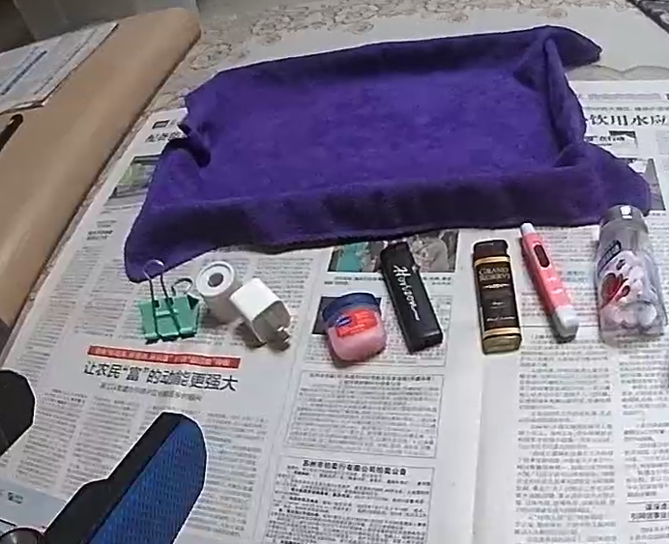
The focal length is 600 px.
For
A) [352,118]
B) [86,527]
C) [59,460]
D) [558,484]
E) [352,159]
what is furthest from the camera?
[352,118]

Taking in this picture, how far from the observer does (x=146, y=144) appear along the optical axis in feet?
1.956

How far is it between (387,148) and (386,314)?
16.4 centimetres

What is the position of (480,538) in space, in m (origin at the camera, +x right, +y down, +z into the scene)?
(0.068, 0.134, 0.271)

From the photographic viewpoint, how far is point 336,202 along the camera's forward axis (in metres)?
0.410

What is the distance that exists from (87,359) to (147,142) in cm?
26.7

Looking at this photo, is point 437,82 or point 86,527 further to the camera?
point 437,82

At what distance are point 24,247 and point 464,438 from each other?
415mm

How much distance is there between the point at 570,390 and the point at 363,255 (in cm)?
17.2

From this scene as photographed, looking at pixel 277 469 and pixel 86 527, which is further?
pixel 277 469

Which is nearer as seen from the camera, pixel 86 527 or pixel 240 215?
pixel 86 527

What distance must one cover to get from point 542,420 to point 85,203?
0.467 m

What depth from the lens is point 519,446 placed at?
0.972ft

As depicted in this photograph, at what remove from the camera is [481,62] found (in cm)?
51.9

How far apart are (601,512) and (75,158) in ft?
1.804

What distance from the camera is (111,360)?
41.3 cm

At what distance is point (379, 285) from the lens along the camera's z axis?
395 mm

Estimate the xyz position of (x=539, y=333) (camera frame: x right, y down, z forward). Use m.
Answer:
(0.121, 0.037, 0.337)

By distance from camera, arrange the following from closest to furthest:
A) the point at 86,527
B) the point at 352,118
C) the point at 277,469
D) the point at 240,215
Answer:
the point at 86,527 < the point at 277,469 < the point at 240,215 < the point at 352,118

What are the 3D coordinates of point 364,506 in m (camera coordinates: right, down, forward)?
(0.012, 0.124, 0.299)

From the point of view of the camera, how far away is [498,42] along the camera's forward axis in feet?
1.663

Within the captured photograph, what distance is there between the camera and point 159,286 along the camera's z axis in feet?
1.477

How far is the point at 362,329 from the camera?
352 mm
